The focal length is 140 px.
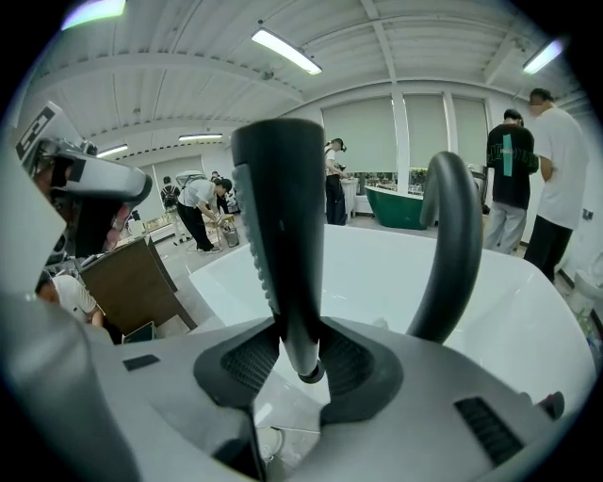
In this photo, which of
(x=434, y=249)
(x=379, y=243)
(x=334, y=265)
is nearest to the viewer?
(x=434, y=249)

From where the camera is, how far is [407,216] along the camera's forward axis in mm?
1879

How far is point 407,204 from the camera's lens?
178.1 centimetres

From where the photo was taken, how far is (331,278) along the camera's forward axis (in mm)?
784

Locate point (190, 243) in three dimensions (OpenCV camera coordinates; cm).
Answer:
(-238.7, -4.0, 259.6)

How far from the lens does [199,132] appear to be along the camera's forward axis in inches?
101.14

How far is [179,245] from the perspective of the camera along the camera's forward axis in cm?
260.7

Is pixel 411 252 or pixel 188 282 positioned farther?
pixel 188 282

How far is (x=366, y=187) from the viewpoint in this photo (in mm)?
2167

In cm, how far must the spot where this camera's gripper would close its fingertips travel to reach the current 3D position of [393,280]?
64.4

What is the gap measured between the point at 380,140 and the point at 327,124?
1198mm

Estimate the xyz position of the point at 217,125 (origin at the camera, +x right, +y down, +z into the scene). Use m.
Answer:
(-2.008, -2.830, 2.469)

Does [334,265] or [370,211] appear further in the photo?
[370,211]

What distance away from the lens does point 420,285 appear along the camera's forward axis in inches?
19.71

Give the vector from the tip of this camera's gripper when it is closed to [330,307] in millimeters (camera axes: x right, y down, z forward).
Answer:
(171, 312, 681)

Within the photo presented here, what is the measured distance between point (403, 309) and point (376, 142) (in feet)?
9.811

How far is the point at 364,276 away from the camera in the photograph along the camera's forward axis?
66.3cm

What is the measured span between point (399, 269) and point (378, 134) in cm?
291.6

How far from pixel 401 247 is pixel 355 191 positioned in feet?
8.489

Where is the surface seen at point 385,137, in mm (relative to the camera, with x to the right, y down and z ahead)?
(1580, -2032, 2081)

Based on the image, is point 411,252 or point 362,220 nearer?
point 411,252

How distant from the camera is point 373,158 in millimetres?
2402

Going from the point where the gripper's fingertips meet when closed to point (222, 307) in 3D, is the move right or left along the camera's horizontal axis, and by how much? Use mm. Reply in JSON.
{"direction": "left", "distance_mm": 220}

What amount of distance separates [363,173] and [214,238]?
3.387 meters

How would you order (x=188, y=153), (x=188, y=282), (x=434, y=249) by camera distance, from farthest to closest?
(x=188, y=153), (x=188, y=282), (x=434, y=249)

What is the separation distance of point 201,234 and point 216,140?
353.6cm

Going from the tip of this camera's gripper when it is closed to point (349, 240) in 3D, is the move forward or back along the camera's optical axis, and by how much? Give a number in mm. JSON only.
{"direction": "forward", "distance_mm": 593}
